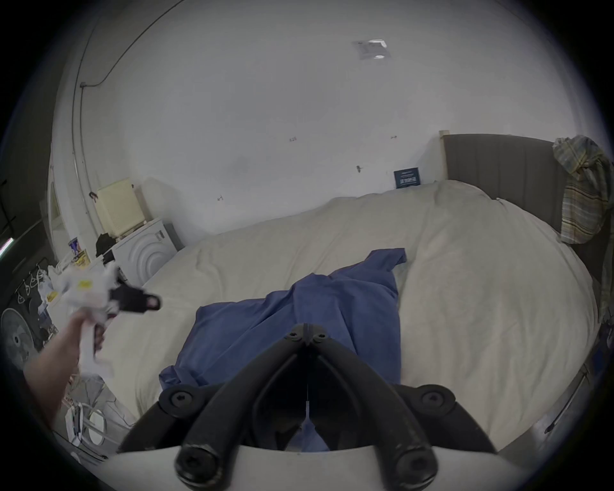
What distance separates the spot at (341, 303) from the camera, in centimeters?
It's roughly 36.8 centimeters from the lens.
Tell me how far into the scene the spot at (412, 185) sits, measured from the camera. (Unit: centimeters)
It's roughly 101.9 centimeters from the lens.
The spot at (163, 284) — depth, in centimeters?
It's roughly 74.4 centimeters from the lens.
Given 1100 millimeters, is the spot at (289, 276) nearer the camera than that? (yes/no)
Yes
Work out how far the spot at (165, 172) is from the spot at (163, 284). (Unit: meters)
About 1.007 meters apart.
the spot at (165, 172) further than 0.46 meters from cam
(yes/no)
Yes
